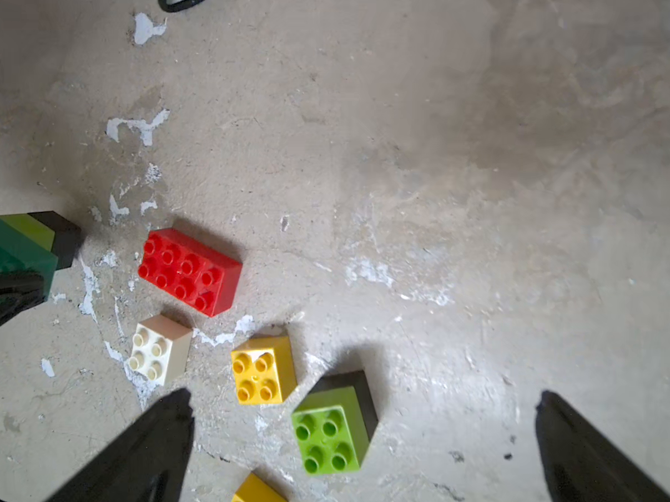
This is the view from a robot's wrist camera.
- the yellow brick near [264, 373] left-right offset (inches; count right as positive): -2
